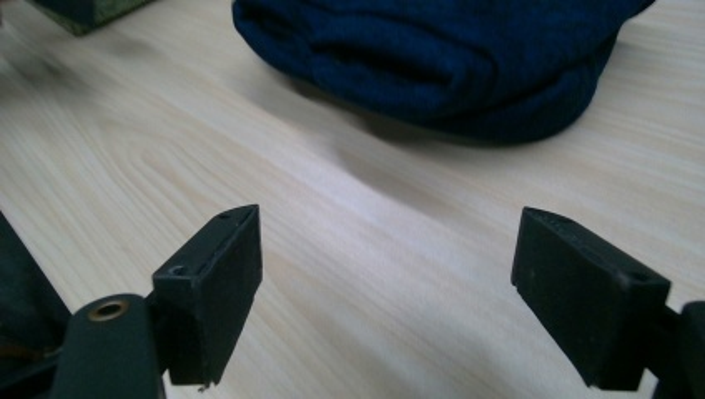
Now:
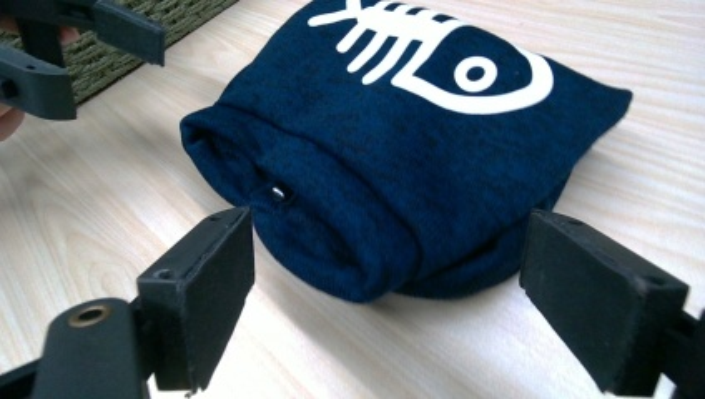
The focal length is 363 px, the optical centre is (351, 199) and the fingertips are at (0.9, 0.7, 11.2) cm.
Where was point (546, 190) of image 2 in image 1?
[605, 31]
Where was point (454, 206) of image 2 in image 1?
[521, 39]
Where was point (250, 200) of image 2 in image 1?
[308, 62]
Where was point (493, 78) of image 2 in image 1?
out of view
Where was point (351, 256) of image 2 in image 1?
[427, 74]
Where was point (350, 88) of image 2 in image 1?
out of view
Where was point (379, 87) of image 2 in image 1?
out of view
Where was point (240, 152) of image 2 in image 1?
[293, 31]
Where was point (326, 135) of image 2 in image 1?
[385, 3]
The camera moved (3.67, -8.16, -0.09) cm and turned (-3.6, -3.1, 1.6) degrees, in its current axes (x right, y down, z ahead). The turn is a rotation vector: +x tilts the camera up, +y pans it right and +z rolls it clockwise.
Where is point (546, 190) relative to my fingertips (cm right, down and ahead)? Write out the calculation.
Match in image 1: (605, 31)
Lens distortion: small
Without the rotation = (605, 31) rotated by (3.6, 3.1, -1.6) degrees = (639, -13)
Parallax in y = -13 - 190 = -203 px
Pixels from centre = -13 - 199 = -212 px
Depth = (focal length * move down - pixels from centre * move ahead) / parallax = (363 * (-8.16) - (-212) * (-0.09)) / (-203) = (-2962.08 - 19.08) / (-203) = -2981.16 / (-203) = 14.7 cm
Right of the camera = (x - centre x) * depth / focal length = (546 - 351) * 14.7 / 363 = 7.9 cm
Down from the camera = (y - centre y) * depth / focal length = (190 - 199) * 14.7 / 363 = -0.4 cm
Offset = (right, down, depth) - fingertips = (7.9, -0.4, 14.7) - (0.9, 0.7, 11.2) = (7.0, -1.1, 3.5) cm
Between the fingers? no
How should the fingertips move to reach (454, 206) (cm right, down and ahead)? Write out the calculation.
Match in image 1: (521, 39)
Lens distortion: small
Without the rotation = (521, 39) rotated by (3.6, 3.1, -1.6) degrees = (546, 1)
Parallax in y = 1 - 206 = -205 px
Pixels from centre = 1 - 199 = -198 px
Depth = (focal length * move down - pixels from centre * move ahead) / parallax = (363 * (-8.16) - (-198) * (-0.09)) / (-205) = (-2962.08 - 17.82) / (-205) = -2979.9 / (-205) = 14.5 cm
Right of the camera = (x - centre x) * depth / focal length = (454 - 351) * 14.5 / 363 = 4.1 cm
Down from the camera = (y - centre y) * depth / focal length = (206 - 199) * 14.5 / 363 = 0.3 cm
Offset = (right, down, depth) - fingertips = (4.1, 0.3, 14.5) - (0.9, 0.7, 11.2) = (3.2, -0.4, 3.3) cm
Between the fingers? no
